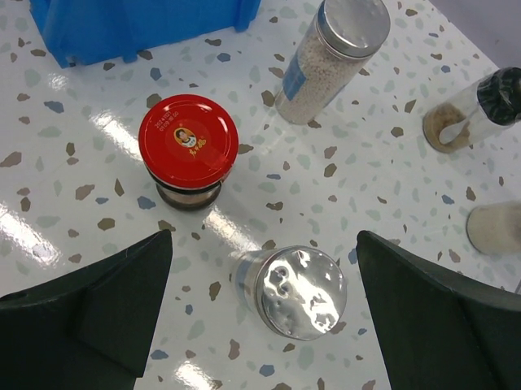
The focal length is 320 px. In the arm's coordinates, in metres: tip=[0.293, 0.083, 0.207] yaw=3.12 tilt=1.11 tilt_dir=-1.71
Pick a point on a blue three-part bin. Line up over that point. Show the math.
Blue three-part bin: at (84, 32)
Spot straight below the gripper: (222, 256)
Gap right in the picture ≈ -0.137 m
Gap up in the picture ≈ 0.197 m
Picture right, in the arm's axes = (cos(yaw), sin(yaw)) = (cos(3.12), sin(3.12)) = (-1.000, 0.022)
Picture up, in the arm's axes = (-sin(yaw), cos(yaw)) = (-0.022, -1.000)
Move = gap right × picture right + gap up × picture up = -0.137 × (-1.000, 0.022) + 0.197 × (-0.022, -1.000) = (0.133, -0.200) m
New position = tip + move = (0.293, 0.083) + (0.133, -0.200) = (0.426, -0.117) m
Distance to move = √(0.133² + (-0.200)²) = 0.240 m
Lined up to begin with (within 0.02 m)? 0.240 ≥ 0.02, so no
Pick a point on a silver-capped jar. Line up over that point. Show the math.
Silver-capped jar: at (348, 30)
Spot straight below the gripper: (222, 256)
Gap right in the picture ≈ 0.075 m
Gap up in the picture ≈ 0.163 m
Picture right, in the arm's axes = (cos(yaw), sin(yaw)) = (cos(3.12), sin(3.12)) = (-1.000, 0.022)
Picture up, in the arm's axes = (-sin(yaw), cos(yaw)) = (-0.022, -1.000)
Move = gap right × picture right + gap up × picture up = 0.075 × (-1.000, 0.022) + 0.163 × (-0.022, -1.000) = (-0.079, -0.161) m
New position = tip + move = (0.293, 0.083) + (-0.079, -0.161) = (0.214, -0.078) m
Distance to move = √((-0.079)² + (-0.161)²) = 0.179 m
Lined up to begin with (within 0.02 m)? 0.179 ≥ 0.02, so no
